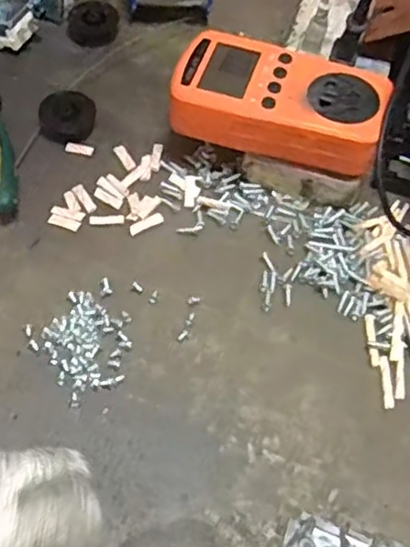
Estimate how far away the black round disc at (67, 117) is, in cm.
43.6
